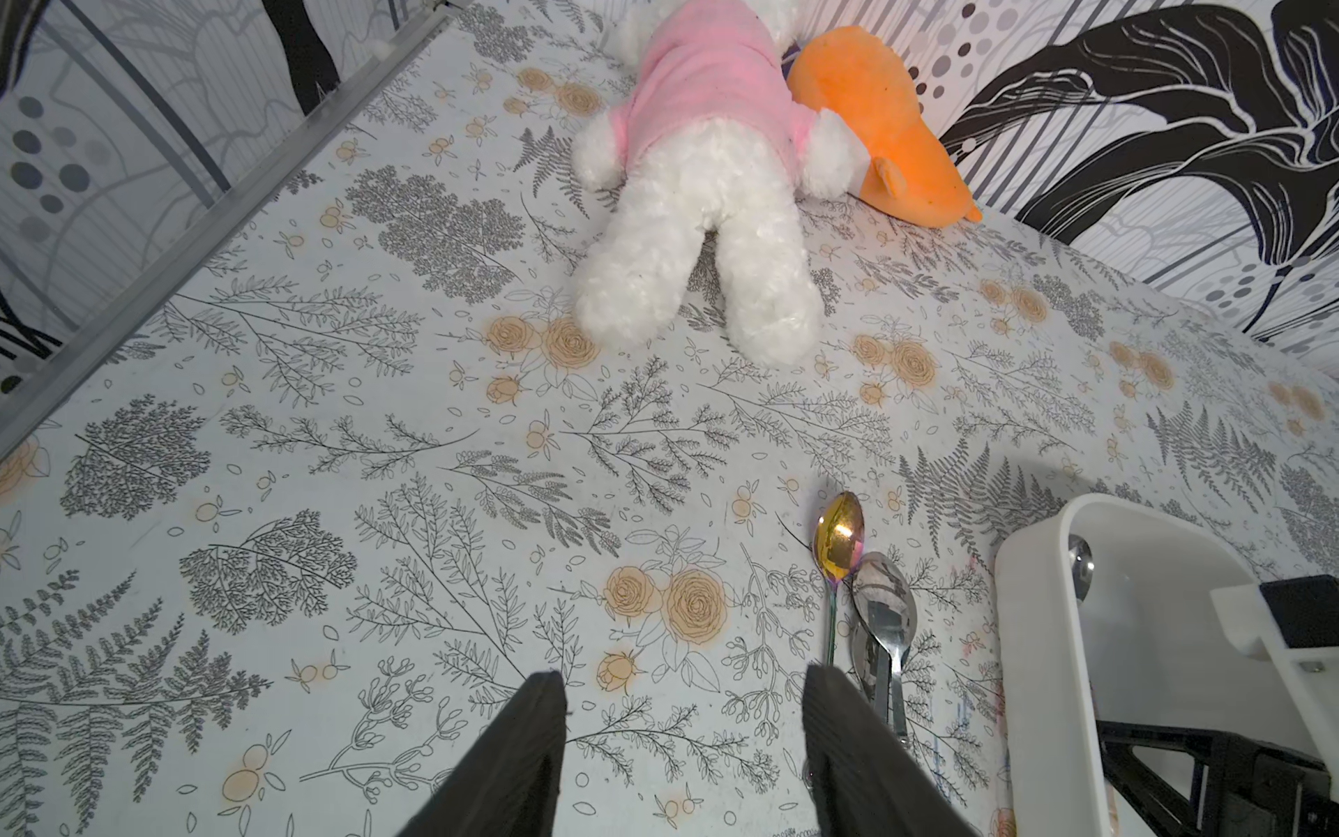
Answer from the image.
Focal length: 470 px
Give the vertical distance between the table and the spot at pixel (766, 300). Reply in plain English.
It's 0.052 meters up.
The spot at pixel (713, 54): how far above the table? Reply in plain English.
Its height is 0.107 meters.
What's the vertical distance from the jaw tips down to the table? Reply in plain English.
The drop is 0.181 meters.
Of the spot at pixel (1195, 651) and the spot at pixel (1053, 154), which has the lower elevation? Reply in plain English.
The spot at pixel (1195, 651) is lower.
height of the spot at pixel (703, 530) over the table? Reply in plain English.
It's 0.000 meters up.
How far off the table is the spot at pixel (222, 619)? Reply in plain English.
It's 0.000 meters up.
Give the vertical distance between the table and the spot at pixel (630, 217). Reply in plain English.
It's 0.058 meters up.
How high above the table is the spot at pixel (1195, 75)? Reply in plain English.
It's 0.143 meters up.
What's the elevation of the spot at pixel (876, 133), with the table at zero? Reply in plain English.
It's 0.064 meters up.
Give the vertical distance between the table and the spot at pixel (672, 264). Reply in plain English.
Its height is 0.049 meters.
